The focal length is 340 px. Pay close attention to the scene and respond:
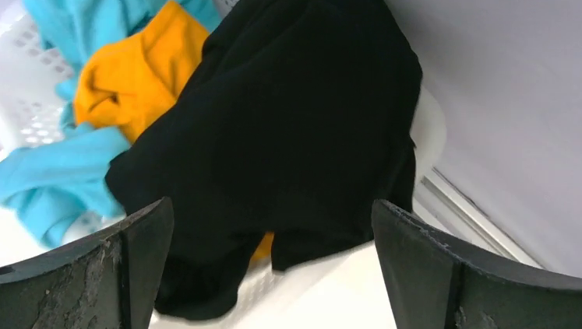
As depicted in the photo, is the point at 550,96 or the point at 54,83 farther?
the point at 54,83

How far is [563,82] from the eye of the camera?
0.481 ft

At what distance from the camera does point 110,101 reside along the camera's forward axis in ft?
0.837

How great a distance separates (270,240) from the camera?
0.272 m

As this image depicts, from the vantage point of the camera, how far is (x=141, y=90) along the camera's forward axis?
0.252 metres

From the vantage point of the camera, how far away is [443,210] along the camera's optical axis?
337mm

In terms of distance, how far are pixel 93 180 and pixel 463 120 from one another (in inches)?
10.65

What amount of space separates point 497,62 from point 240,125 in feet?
0.433

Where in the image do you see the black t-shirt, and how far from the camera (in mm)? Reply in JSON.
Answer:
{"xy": [293, 111], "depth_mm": 182}

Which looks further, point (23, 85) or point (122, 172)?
point (23, 85)

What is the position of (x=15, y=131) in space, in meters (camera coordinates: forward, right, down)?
(0.274, -0.234, -0.028)

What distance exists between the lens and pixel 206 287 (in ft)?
0.803

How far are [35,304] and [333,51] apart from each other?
0.547ft

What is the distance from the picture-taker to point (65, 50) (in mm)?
310

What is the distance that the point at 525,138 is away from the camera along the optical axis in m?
0.194

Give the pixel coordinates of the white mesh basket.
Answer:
(5, 88)

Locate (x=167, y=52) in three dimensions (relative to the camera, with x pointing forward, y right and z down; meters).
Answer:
(0.255, -0.096, -0.087)

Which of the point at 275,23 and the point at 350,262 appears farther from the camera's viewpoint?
the point at 350,262

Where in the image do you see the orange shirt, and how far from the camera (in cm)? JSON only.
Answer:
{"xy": [138, 88], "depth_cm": 25.1}

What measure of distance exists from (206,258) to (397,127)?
0.486ft
